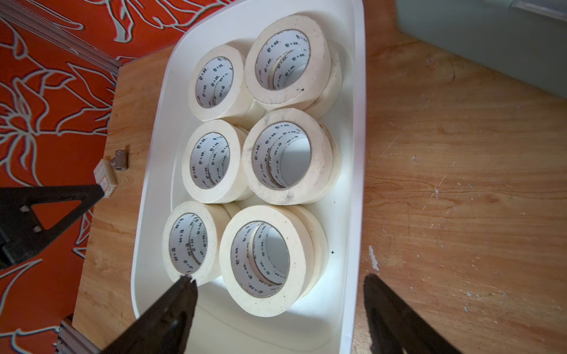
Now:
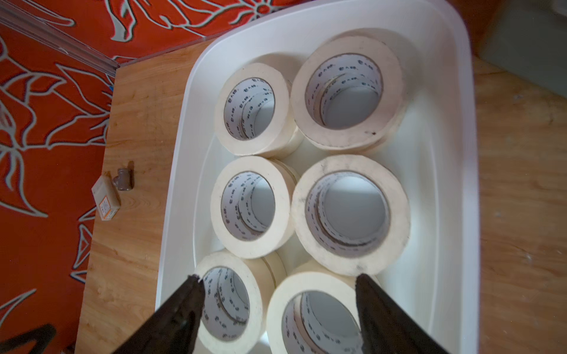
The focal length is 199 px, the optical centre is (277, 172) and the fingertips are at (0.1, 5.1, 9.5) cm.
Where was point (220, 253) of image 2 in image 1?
[187, 202]
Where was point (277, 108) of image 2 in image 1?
[234, 79]
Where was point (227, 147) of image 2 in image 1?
[197, 116]
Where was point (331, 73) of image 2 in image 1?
[279, 50]
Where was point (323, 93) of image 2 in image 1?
[275, 68]
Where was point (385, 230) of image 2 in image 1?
[308, 164]
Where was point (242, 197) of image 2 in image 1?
[212, 162]
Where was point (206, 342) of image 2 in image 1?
[173, 279]
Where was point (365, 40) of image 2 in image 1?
[299, 18]
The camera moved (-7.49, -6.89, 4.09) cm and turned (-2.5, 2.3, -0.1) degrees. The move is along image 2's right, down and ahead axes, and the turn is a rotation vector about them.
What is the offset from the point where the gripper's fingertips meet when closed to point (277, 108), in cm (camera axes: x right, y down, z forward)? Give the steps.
In image 1: (234, 79)
Lens distortion: small
Without the rotation = (234, 79) rotated by (2.5, -2.3, 0.1) degrees = (225, 67)
Parallax in x = 225 - 277 = -52 px
Pixels from centre = 225 - 277 = -52 px
Depth = (focal length * move right - pixels from centre * move ahead) / parallax = (199 * (-7.49) - (-52) * 4.09) / (-52) = (-1490.51 - (-212.68)) / (-52) = -1277.83 / (-52) = 24.6 cm
Right of the camera ~ 0.0 cm
Down from the camera ~ -7.4 cm
From the fingertips = (right, down, depth) - fingertips = (0.0, -7.4, 24.6) - (0.1, 5.1, 9.5) = (-0.1, -12.5, 15.1) cm
Would closing now pinch that exact spot? no
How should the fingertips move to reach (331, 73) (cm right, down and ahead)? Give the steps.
In image 1: (279, 50)
Lens distortion: small
Without the rotation = (279, 50) rotated by (2.5, -2.3, 0.1) degrees = (271, 38)
Parallax in x = 271 - 331 = -60 px
Pixels from centre = 271 - 277 = -6 px
Depth = (focal length * move right - pixels from centre * move ahead) / parallax = (199 * (-7.49) - (-6) * 4.09) / (-60) = (-1490.51 - (-24.54)) / (-60) = -1465.97 / (-60) = 24.4 cm
Right of the camera ~ 6.6 cm
Down from the camera ~ -11.4 cm
From the fingertips = (right, down, depth) - fingertips = (6.6, -11.4, 24.4) - (0.1, 5.1, 9.5) = (6.5, -16.5, 14.9) cm
Would closing now pinch that exact spot? no
